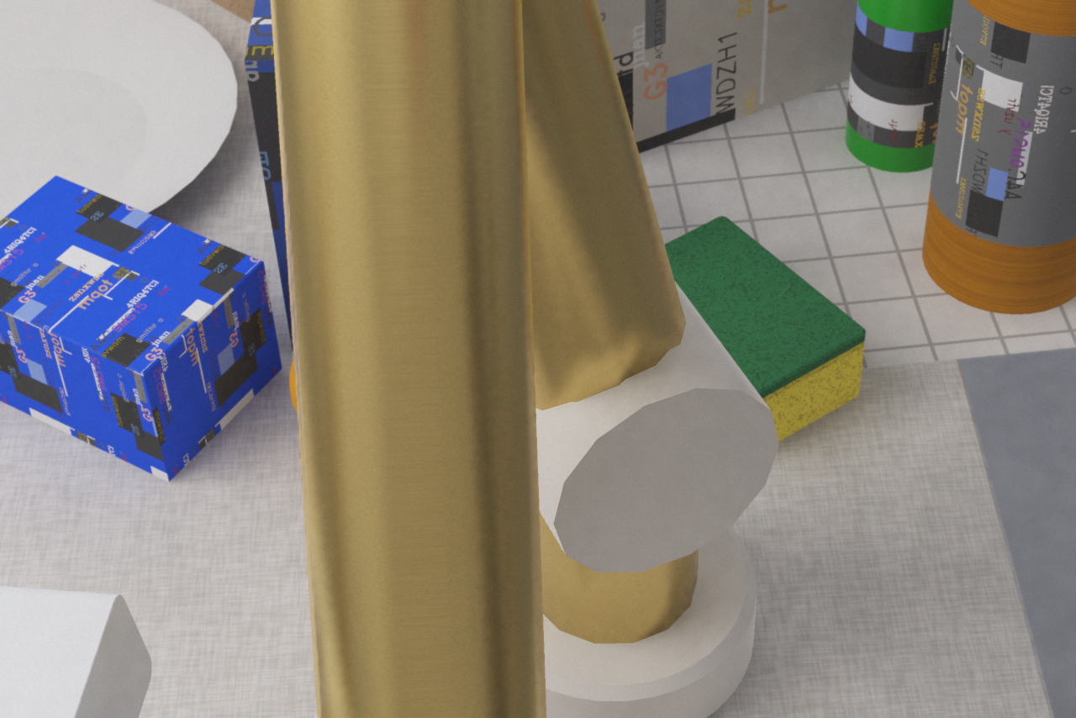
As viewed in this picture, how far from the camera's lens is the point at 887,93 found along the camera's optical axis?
0.950 metres

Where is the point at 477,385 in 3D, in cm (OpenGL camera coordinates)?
(-1.5, -0.7, -51.1)

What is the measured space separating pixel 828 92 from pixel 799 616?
1.107ft

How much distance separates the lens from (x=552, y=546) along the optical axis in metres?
0.714

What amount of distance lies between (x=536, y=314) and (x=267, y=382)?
299mm

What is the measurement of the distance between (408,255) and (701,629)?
28.9 cm

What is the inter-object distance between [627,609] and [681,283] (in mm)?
191

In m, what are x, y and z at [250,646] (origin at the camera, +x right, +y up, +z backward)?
(-0.111, -0.112, -0.788)

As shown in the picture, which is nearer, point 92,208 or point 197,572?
point 197,572

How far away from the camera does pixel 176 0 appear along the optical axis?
1.107 meters

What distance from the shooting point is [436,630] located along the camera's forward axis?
1.714 ft

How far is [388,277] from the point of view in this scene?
499 millimetres

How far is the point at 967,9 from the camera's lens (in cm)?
82.2

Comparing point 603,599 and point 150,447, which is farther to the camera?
point 150,447

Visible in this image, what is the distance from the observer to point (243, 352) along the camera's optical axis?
34.04 inches

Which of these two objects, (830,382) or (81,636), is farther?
(830,382)

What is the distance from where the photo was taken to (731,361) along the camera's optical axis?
674 mm
